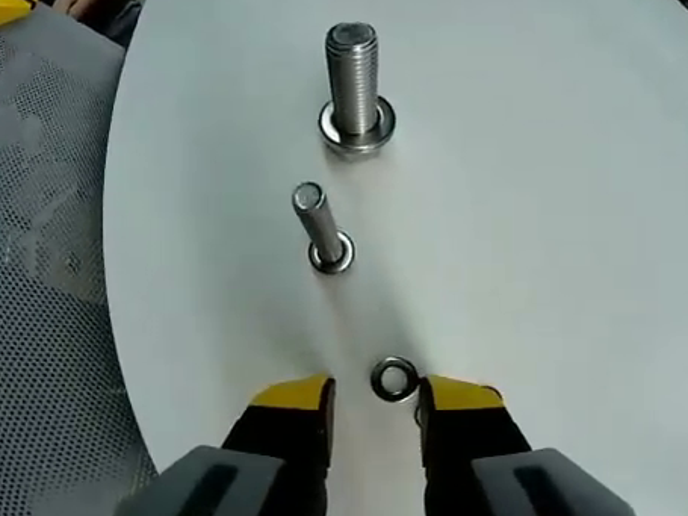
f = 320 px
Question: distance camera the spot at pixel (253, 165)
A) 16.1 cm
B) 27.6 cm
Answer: A)

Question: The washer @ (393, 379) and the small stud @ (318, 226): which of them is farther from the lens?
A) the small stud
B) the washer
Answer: B)

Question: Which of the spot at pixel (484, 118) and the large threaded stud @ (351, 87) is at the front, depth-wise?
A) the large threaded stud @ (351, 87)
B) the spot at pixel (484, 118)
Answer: A)

